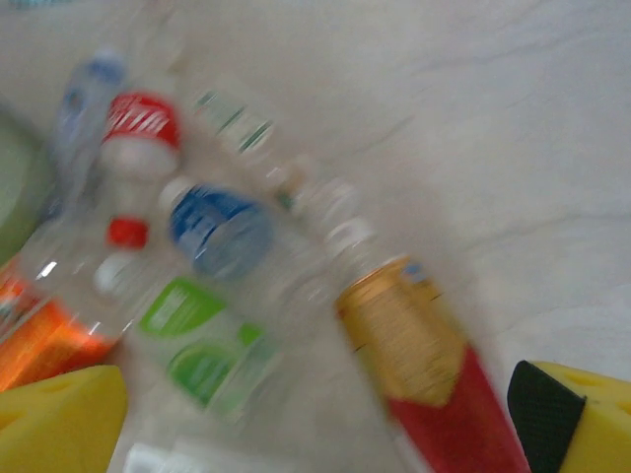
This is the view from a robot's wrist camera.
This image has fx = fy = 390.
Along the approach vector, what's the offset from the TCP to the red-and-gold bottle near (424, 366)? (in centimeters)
8.3 cm.
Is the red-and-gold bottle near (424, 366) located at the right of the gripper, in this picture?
Yep.
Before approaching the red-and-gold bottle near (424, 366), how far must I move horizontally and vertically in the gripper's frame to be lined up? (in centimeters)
Right 5.7 cm and down 7.6 cm.
